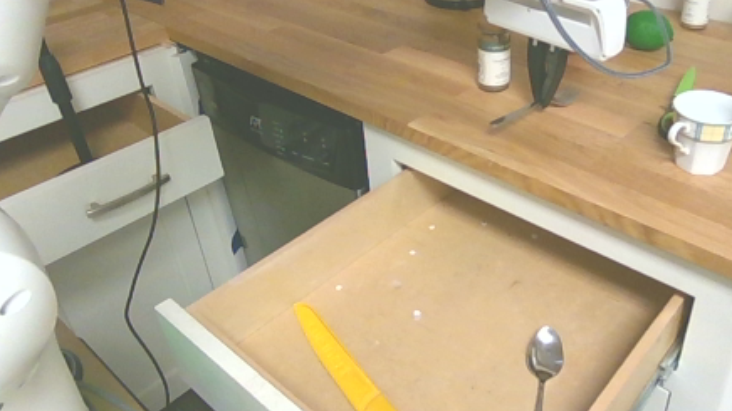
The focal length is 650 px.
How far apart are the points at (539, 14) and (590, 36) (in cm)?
7.7
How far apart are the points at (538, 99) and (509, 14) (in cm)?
12.1
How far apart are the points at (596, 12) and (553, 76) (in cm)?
12.2
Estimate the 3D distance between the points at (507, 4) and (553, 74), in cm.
10.9
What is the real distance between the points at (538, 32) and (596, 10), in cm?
10.1
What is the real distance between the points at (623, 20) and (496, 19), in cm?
18.0
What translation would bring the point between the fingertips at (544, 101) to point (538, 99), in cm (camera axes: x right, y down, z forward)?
-1.0, -0.2, -0.6
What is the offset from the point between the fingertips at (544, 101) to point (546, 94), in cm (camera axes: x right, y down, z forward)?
-0.1, -0.7, -2.1
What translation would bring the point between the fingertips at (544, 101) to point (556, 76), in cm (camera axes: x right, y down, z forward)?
1.1, -3.0, -3.5
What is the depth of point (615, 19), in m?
0.750
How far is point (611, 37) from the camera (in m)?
0.756
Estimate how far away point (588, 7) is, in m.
0.756
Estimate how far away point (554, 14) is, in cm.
79.7
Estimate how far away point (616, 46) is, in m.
0.768
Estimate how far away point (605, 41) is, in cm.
75.6
